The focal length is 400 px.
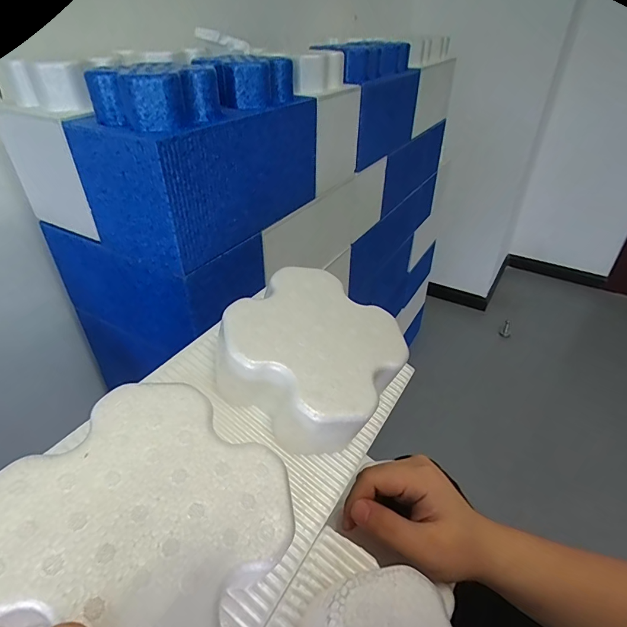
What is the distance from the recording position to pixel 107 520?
172 mm

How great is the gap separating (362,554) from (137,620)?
13.2cm

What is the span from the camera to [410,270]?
140.3 centimetres

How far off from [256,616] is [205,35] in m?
0.689

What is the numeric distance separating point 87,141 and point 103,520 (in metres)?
0.404

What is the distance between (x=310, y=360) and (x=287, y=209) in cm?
40.5

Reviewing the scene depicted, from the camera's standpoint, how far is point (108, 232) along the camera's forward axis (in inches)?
19.88

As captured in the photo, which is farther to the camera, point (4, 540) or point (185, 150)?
point (185, 150)

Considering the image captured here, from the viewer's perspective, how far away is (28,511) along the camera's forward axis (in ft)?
0.543

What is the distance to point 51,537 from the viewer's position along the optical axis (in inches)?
6.41

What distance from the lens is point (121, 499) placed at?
178mm

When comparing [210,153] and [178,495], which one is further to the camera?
[210,153]

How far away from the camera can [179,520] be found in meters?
0.180

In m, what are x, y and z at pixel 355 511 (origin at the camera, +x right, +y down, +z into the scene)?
(0.033, 0.154, 0.314)

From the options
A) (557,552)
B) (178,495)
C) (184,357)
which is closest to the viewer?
(178,495)

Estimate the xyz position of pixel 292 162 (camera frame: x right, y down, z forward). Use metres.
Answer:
(-0.031, -0.220, 0.589)

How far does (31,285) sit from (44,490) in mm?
590

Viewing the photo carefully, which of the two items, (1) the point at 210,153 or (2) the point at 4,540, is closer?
(2) the point at 4,540

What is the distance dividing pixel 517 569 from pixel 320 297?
26.3 cm

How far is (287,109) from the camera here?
52.2cm

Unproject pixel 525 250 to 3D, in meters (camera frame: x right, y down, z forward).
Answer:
(1.170, -0.344, 2.220)

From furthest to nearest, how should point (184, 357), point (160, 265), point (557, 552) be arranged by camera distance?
point (160, 265) > point (557, 552) > point (184, 357)

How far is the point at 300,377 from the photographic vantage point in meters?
0.252
